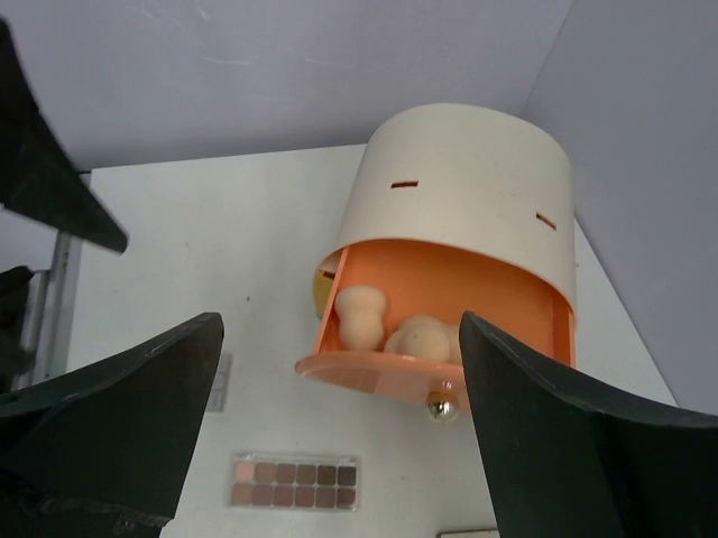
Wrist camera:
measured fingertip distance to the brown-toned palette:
14 inches
